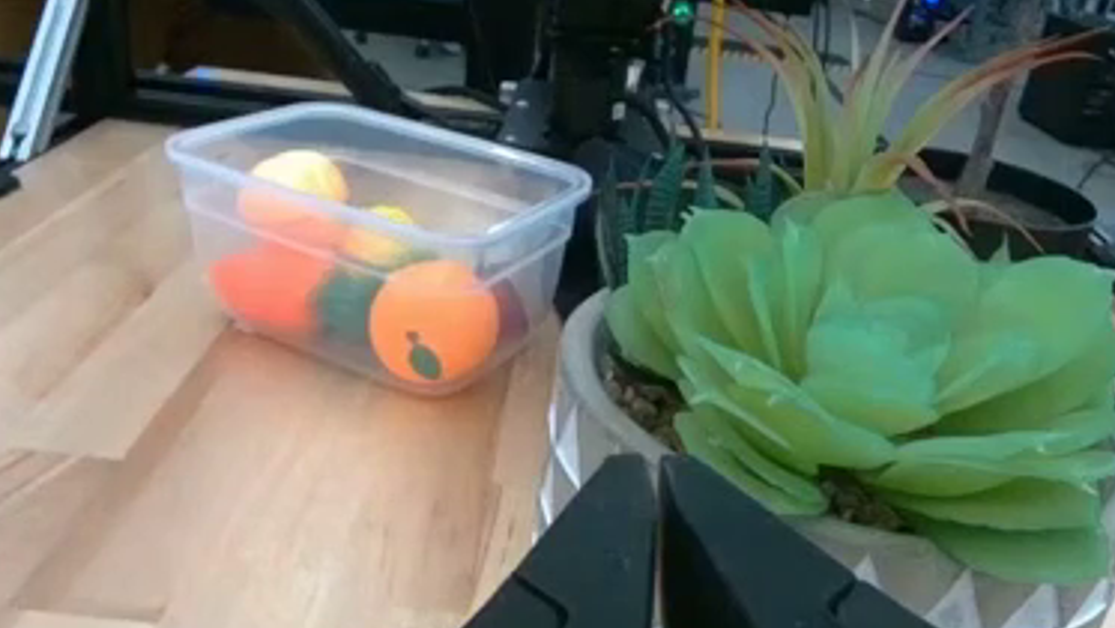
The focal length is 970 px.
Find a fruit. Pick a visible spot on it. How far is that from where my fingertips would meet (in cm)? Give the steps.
Where the fingertips would meet: pixel (670, 493), depth ≈ 10.9 cm
Fruit: pixel (437, 309), depth ≈ 40.3 cm
Ahead = object depth - fingertip depth = 40.3 - 10.9 = 29.4 cm
Right of the fingertips ≈ -6.8 cm
Down from the fingertips ≈ -2.6 cm
Total distance = sqrt(ahead^2 + right^2 + down^2) = sqrt(29.4^2 + (-6.8)^2 + (-2.6)^2) = 30.3 cm
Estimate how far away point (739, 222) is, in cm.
19.6
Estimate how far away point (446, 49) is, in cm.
110.5
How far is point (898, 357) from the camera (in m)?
0.176
